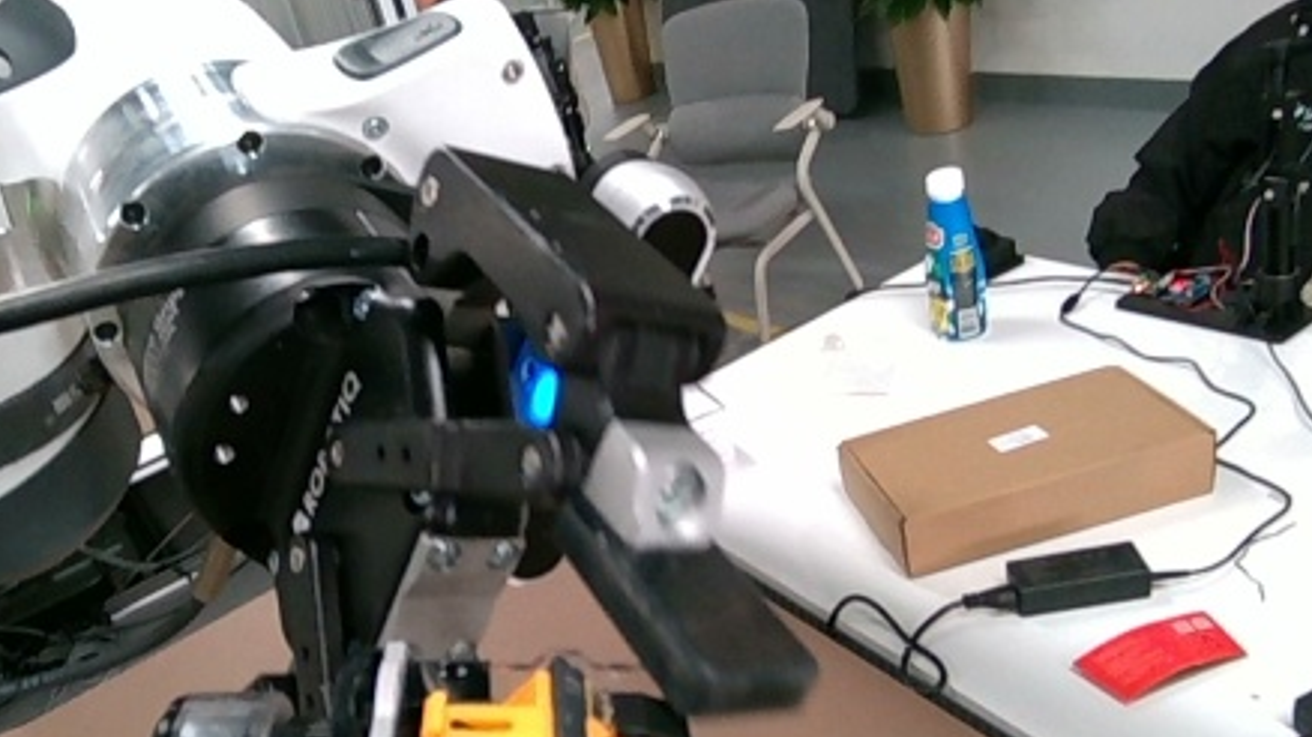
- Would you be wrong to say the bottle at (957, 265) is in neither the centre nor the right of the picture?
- yes
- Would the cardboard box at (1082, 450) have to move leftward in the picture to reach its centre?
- yes
